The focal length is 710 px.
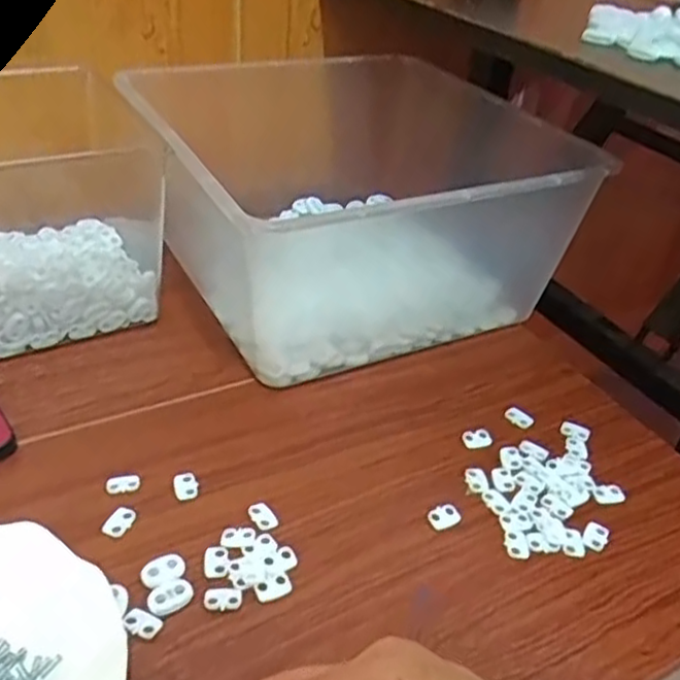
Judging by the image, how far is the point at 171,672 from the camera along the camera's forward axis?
33.5 cm

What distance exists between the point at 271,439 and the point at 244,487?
4.6 cm

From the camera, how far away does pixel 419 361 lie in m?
0.531

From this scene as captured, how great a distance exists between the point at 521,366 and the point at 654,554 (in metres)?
0.168

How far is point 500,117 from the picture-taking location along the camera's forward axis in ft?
2.015

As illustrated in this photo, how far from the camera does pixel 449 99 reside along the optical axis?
0.647 meters

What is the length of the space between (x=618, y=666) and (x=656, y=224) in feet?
2.553

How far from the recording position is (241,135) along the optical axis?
672 mm

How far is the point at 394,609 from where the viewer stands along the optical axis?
36.7cm

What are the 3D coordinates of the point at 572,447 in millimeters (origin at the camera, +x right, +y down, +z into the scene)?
(154, 72, 473)

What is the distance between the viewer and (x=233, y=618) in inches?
14.05

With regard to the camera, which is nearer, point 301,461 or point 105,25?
point 301,461

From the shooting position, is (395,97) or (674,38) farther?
(395,97)

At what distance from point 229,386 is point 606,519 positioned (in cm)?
25.8

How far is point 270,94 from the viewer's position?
664mm

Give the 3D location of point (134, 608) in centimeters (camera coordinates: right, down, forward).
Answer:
(-10.2, 13.4, 35.5)

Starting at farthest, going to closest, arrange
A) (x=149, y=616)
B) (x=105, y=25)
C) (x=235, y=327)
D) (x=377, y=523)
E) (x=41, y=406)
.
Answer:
1. (x=105, y=25)
2. (x=235, y=327)
3. (x=41, y=406)
4. (x=377, y=523)
5. (x=149, y=616)

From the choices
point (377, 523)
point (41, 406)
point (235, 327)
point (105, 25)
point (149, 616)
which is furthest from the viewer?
point (105, 25)

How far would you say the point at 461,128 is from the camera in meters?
0.652

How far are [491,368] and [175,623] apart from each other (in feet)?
0.952

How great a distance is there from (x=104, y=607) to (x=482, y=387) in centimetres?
29.1

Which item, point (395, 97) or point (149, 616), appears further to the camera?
point (395, 97)

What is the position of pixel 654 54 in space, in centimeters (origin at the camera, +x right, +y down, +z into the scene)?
(21.0, -19.1, 47.6)
